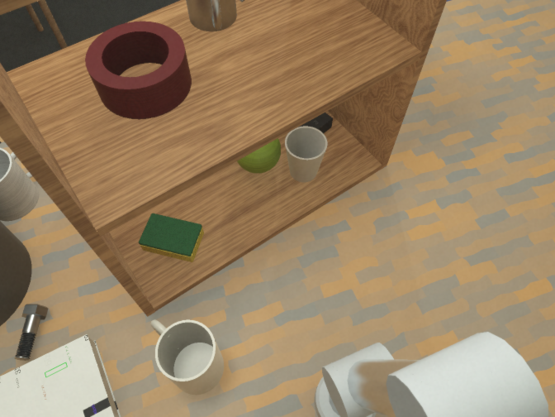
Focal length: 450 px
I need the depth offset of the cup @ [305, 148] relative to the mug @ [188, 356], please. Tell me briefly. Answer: Close to 13.6 cm.
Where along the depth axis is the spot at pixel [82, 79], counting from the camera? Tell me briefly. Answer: The spot at pixel [82, 79] sits about 56.0 cm away.
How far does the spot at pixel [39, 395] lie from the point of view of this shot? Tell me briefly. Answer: Estimated at 59.0 cm.
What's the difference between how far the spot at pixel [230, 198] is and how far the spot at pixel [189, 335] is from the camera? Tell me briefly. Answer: It's 15.0 cm farther away.
